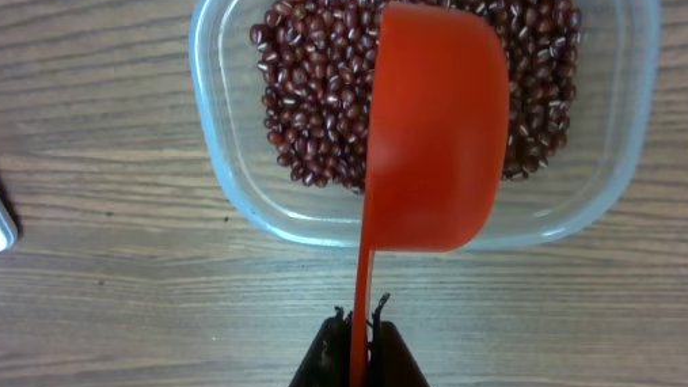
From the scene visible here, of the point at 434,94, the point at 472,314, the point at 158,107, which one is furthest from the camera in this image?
the point at 472,314

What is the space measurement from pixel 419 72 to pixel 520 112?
4.59 inches

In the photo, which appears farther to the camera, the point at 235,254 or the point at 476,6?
the point at 235,254

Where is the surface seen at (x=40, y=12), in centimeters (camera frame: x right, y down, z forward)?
(-15.8, -9.5, 23.6)

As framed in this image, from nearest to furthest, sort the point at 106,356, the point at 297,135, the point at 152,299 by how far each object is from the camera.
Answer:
the point at 297,135 < the point at 152,299 < the point at 106,356

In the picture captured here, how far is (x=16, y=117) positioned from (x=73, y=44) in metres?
0.063

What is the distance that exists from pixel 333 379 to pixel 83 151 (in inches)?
10.12

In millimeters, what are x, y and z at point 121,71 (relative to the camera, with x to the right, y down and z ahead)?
(-120, -66, 242)

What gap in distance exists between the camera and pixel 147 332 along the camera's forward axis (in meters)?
0.325

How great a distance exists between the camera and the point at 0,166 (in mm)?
281

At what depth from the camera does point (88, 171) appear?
27.3cm

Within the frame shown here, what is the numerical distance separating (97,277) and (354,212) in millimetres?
187

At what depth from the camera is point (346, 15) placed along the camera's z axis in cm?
18.2

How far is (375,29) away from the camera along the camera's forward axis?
0.593 feet

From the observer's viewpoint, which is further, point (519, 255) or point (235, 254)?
point (235, 254)

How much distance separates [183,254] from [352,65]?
0.570 feet

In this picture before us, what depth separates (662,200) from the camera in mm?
226

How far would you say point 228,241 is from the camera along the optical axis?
0.918ft

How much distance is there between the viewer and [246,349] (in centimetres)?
31.8

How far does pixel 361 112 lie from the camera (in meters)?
0.195

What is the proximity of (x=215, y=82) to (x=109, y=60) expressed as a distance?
0.379 ft

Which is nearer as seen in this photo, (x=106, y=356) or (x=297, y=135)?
(x=297, y=135)

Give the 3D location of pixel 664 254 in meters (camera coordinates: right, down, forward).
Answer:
(0.183, 0.035, 0.239)
